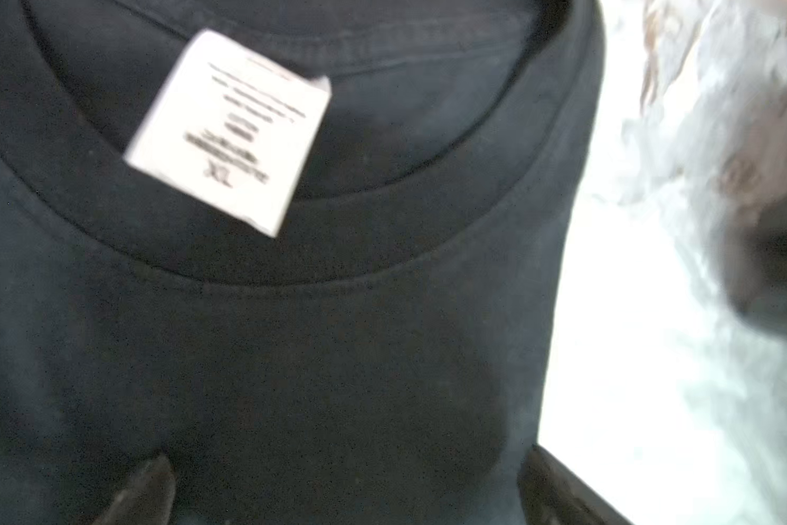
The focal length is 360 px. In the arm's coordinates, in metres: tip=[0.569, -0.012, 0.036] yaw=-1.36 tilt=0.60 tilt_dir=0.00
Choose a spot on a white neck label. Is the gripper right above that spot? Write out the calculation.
White neck label: pixel (233, 131)
Where the gripper would land: (341, 472)
Offset right in the picture ≈ -0.028 m
Offset up in the picture ≈ 0.079 m
Picture right, in the arm's axes = (cos(yaw), sin(yaw)) = (cos(-1.36), sin(-1.36)) = (0.209, -0.978)
Picture up, in the arm's axes = (-sin(yaw), cos(yaw)) = (0.978, 0.209)
Move = offset right × picture right + offset up × picture up = -0.028 × (0.209, -0.978) + 0.079 × (0.978, 0.209) = (0.071, 0.044) m
Target = tip + move = (0.569, -0.012) + (0.071, 0.044) = (0.640, 0.032) m
Length of the move = √(0.071² + 0.044²) = 0.084 m
Lined up (within 0.02 m)? 0.084 ≥ 0.02, so no
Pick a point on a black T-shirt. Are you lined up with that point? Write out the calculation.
Black T-shirt: pixel (287, 350)
Where the gripper would land: (341, 472)
Offset right in the picture ≈ -0.015 m
Offset up in the picture ≈ 0.031 m
Picture right, in the arm's axes = (cos(yaw), sin(yaw)) = (cos(-1.36), sin(-1.36)) = (0.209, -0.978)
Picture up, in the arm's axes = (-sin(yaw), cos(yaw)) = (0.978, 0.209)
Move = offset right × picture right + offset up × picture up = -0.015 × (0.209, -0.978) + 0.031 × (0.978, 0.209) = (0.027, 0.021) m
Target = tip + move = (0.569, -0.012) + (0.027, 0.021) = (0.596, 0.009) m
Length of the move = √(0.027² + 0.021²) = 0.034 m
Lined up (within 0.02 m)? 0.034 ≥ 0.02, so no
